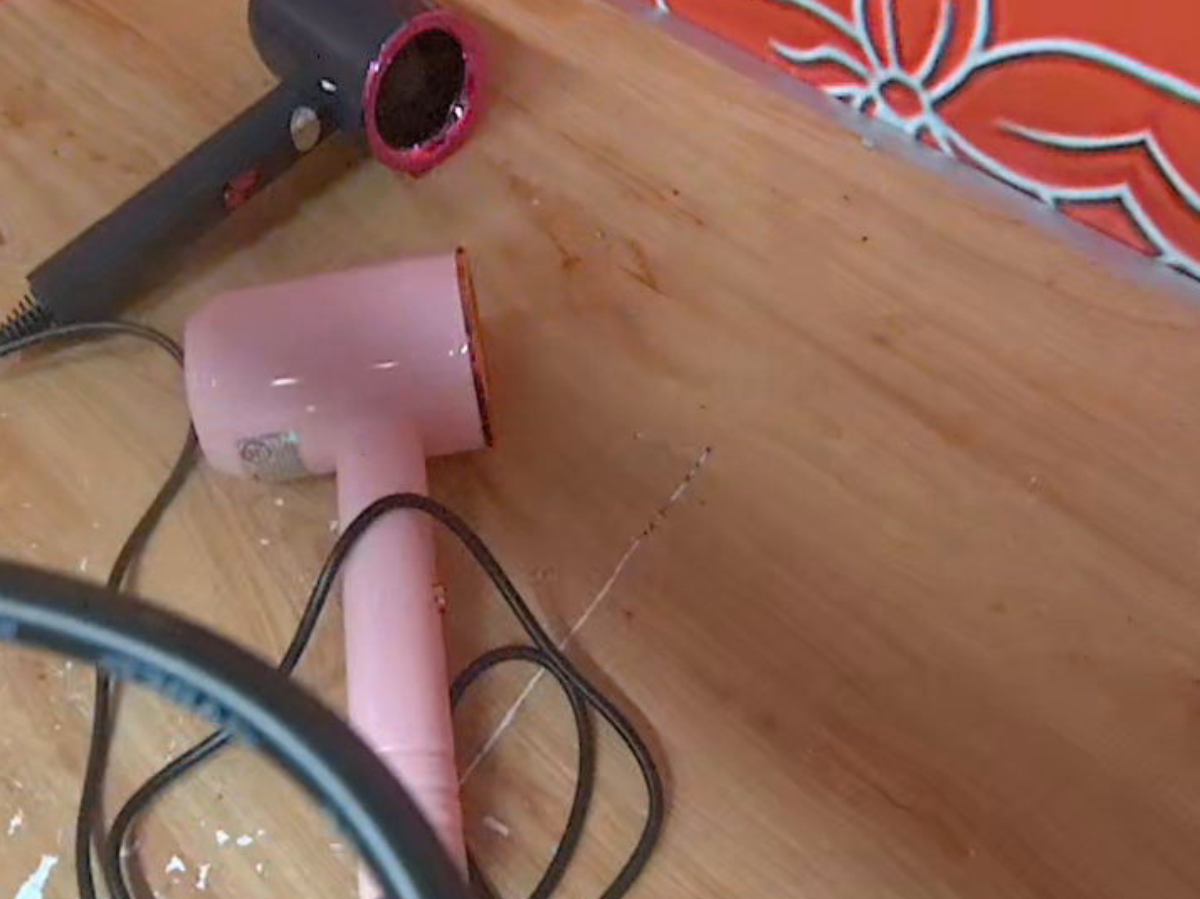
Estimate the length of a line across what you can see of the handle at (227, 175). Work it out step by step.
True size ≈ 16.1 cm
Opposite edges: (46, 313), (327, 99)
Size in the image = √((327 − 46)² + (313 − 99)²) = 353 px
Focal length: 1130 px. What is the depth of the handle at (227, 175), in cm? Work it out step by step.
Depth = focal length × true size ÷ size in the image = 1130 × 16.1 ÷ 353 = 51.5 cm
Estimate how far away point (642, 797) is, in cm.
38.5
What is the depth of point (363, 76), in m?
0.524
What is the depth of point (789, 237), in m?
0.527
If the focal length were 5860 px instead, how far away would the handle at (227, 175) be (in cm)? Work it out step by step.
Depth = focal length × true size ÷ size in the image = 5860 × 16.1 ÷ 353 = 267.3 cm
